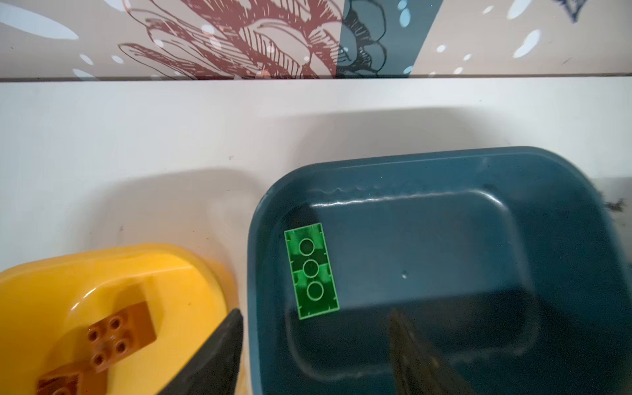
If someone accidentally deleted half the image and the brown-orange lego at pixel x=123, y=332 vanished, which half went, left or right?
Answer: Left.
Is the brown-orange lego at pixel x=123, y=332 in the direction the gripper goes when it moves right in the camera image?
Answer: No.
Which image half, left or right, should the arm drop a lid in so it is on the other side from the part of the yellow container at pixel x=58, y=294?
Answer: Right.
